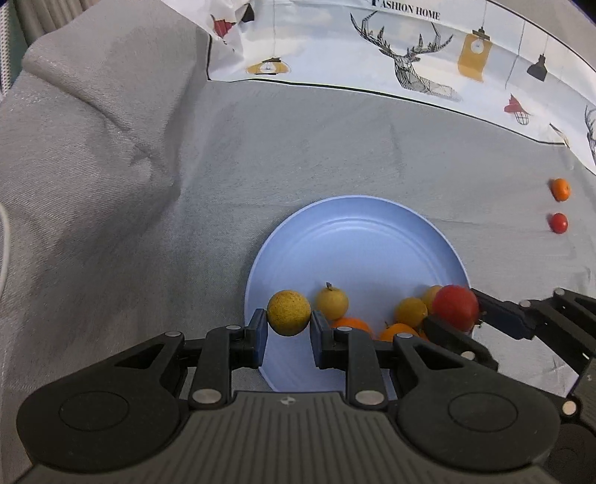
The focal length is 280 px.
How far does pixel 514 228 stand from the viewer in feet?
0.867

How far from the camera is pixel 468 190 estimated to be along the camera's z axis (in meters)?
0.283

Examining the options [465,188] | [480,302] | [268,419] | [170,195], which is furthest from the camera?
[465,188]

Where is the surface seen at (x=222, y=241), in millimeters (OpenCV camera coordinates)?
(-62, -7, 247)

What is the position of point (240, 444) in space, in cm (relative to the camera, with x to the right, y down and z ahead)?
(-1.0, 3.9, 4.4)

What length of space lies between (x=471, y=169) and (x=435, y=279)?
0.182 m

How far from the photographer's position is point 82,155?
0.445ft

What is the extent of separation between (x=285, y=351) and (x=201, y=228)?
0.136m

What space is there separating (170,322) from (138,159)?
13.4cm

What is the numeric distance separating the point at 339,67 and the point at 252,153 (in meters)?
0.227

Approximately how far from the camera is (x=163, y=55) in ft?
0.627

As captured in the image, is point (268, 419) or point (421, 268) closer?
point (268, 419)

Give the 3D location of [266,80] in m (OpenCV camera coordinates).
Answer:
(-0.035, -0.238, 0.341)

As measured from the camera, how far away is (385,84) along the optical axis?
0.354 m

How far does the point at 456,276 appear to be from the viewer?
0.218 meters

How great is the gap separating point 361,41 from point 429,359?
0.506 metres

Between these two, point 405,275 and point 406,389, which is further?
point 405,275

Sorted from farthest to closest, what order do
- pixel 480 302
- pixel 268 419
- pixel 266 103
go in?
pixel 266 103
pixel 480 302
pixel 268 419

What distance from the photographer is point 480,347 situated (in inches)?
4.20

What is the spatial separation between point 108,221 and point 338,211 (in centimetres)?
18.4

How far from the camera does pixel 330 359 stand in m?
0.096

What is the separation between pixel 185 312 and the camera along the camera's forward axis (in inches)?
8.60
